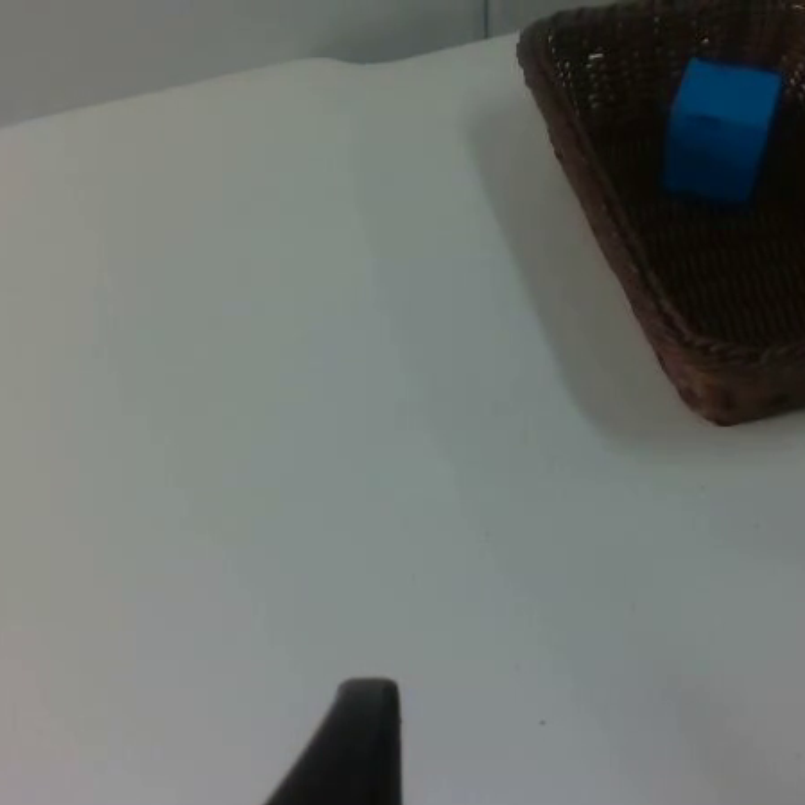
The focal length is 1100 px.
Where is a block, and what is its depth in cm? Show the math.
Position in the image: (723, 131)
Endpoints: (701, 198), (734, 64)
Apparent size = √((734 − 701)² + (198 − 64)²) = 138 px
Actual size ≈ 7.0 cm
Depth = focal length × actual size / apparent size = 1100 × 7.0 / 138 = 55.8 cm
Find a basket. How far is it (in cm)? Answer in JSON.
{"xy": [782, 368], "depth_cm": 45.6}
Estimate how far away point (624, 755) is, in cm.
41.7
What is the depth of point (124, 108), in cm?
71.4
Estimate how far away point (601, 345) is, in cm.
55.9
